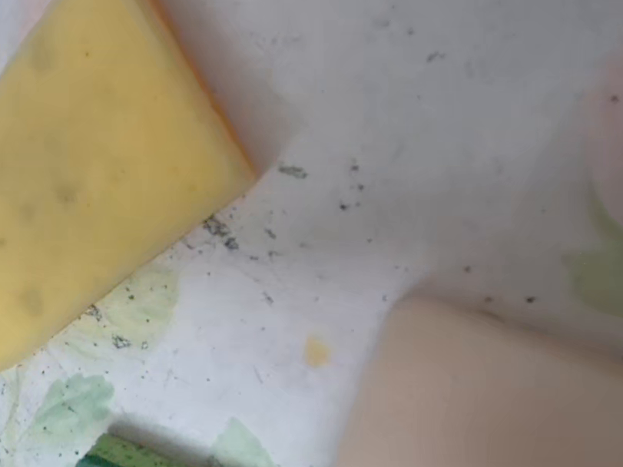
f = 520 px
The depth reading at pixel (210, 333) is 16 centimeters.
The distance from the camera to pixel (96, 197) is 14 centimeters.
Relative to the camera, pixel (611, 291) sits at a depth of 14 centimeters.
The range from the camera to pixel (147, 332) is 17 centimeters.
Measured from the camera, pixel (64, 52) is 14 centimeters away.
